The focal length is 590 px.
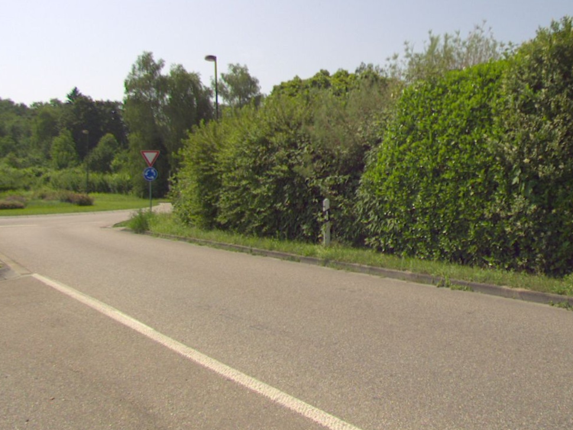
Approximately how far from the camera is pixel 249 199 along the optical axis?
48.9 ft

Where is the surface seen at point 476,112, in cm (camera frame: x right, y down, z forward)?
(299, -157, 894)

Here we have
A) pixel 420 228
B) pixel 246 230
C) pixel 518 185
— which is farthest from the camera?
pixel 246 230

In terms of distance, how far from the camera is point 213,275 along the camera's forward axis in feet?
36.6

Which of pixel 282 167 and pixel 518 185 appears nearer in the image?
pixel 518 185

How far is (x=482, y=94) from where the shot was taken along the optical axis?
9.08m

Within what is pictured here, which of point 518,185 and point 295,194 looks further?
point 295,194

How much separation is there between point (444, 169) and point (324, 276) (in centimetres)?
293

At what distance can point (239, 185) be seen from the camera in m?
14.8

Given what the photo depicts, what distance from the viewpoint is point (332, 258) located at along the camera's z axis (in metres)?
12.0

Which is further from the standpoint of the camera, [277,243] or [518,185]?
[277,243]

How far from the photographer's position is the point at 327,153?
12.9m

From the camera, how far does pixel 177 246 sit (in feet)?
57.7

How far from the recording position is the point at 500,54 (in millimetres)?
9355

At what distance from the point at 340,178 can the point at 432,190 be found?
3216 mm

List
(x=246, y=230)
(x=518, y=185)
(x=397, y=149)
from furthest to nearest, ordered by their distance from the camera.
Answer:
(x=246, y=230) > (x=397, y=149) > (x=518, y=185)

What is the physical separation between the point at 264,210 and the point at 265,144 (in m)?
1.59

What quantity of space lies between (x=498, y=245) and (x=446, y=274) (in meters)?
0.98

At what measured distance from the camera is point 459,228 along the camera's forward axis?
920cm

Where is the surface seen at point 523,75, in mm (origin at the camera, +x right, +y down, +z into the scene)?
(3485, -2000, 8228)

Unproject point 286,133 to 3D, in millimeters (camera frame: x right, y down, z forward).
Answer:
(15, -1917, 14341)

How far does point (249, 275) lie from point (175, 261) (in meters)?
3.37

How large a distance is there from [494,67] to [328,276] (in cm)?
514
